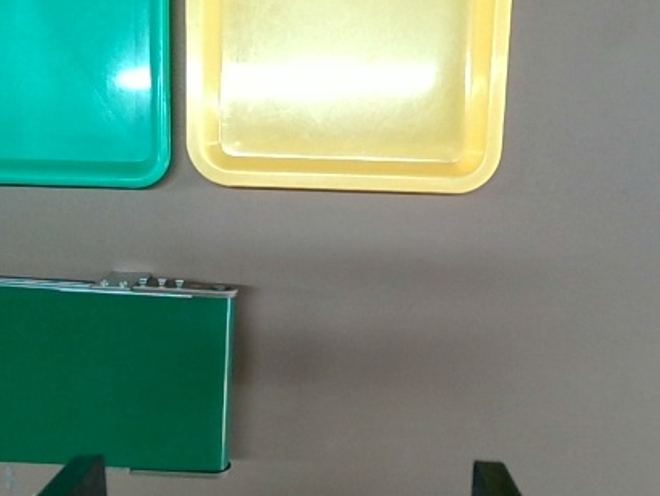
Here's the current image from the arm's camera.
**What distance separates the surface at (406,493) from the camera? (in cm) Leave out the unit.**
59.6

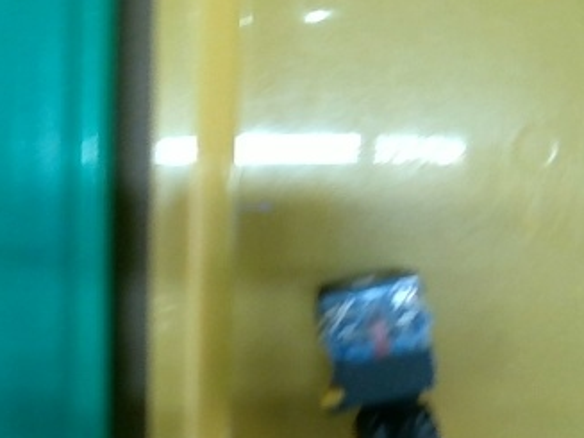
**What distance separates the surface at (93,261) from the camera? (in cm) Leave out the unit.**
22.8

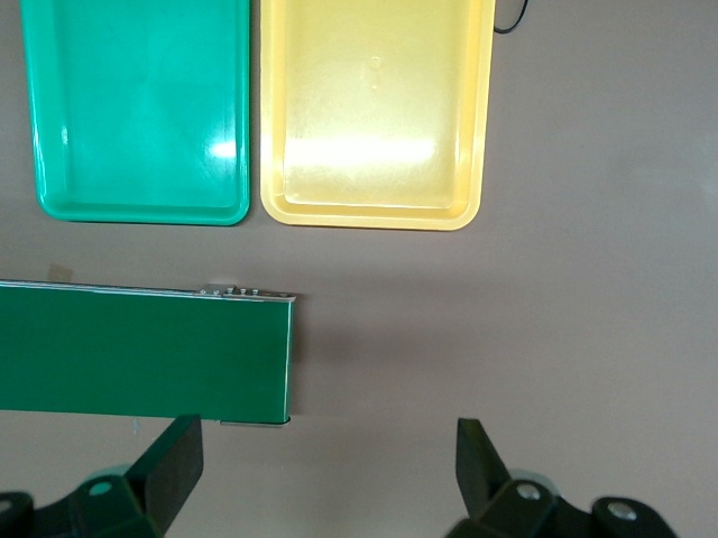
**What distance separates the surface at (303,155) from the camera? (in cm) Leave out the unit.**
53.6

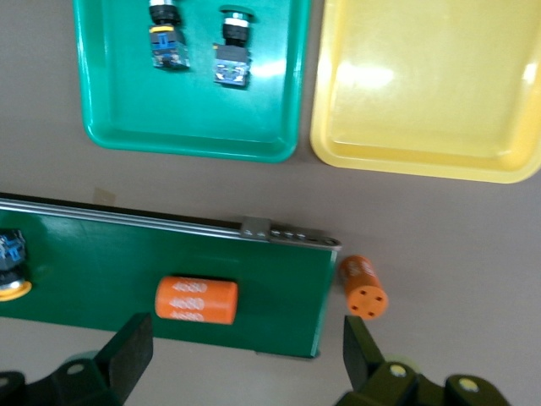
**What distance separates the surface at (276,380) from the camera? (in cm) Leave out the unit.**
50.7

